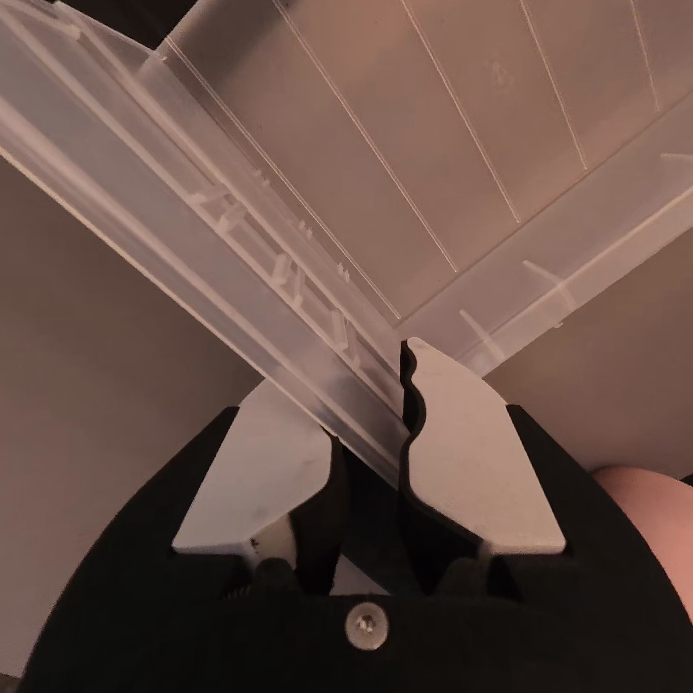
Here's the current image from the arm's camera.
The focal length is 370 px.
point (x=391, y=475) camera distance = 0.099 meters
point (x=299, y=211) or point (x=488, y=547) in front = Point (x=488, y=547)
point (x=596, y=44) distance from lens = 0.139 meters
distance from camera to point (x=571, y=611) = 0.050 meters
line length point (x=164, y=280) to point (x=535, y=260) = 0.145 meters
